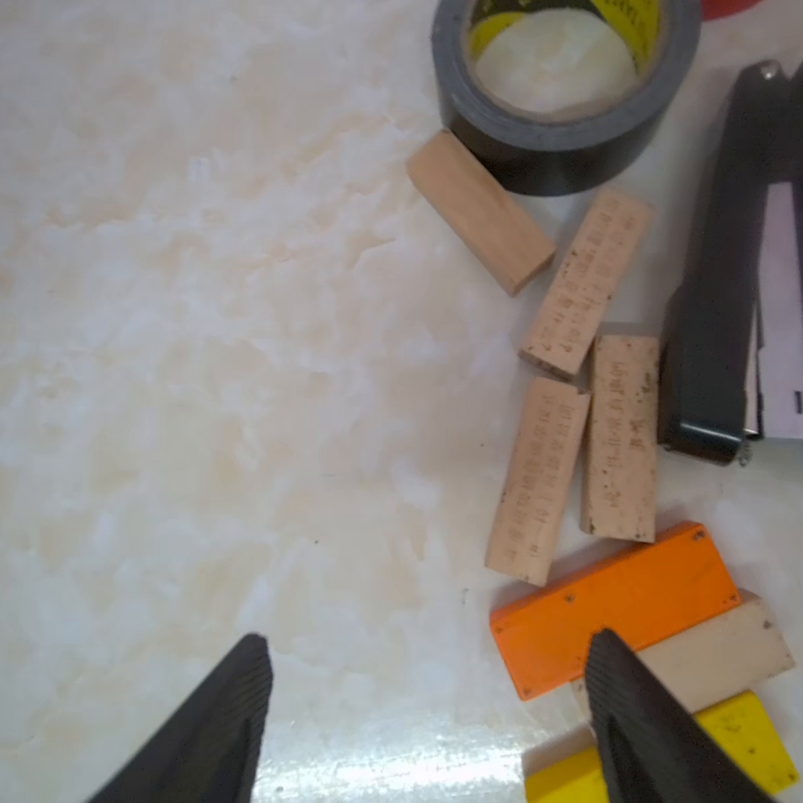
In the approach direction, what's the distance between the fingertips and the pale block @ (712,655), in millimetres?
46 millimetres
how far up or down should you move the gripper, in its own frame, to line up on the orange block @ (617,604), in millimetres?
52 millimetres down
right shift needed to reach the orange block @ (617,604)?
Yes
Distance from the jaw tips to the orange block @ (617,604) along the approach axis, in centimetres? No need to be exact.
6 centimetres
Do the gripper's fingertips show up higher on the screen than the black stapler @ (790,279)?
No
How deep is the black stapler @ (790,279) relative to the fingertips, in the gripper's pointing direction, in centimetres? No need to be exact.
11 centimetres
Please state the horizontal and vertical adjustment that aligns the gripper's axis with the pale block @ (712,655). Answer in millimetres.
106 millimetres to the right / 62 millimetres down
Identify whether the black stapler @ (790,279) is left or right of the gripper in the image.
Right
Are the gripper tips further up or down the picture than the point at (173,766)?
Up
